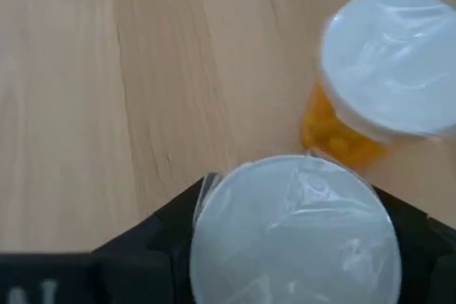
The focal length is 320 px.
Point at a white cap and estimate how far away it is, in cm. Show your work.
Position in the image: (292, 237)
Edges: (193, 235), (395, 235)
Apparent size = 395 - 193 = 202 px
Physical size ≈ 4.5 cm
Distance = focal length * physical size / apparent size = 320 * 4.5 / 202 = 7.1 cm
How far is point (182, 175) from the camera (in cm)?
14.1
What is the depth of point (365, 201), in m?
0.07
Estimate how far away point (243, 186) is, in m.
0.07
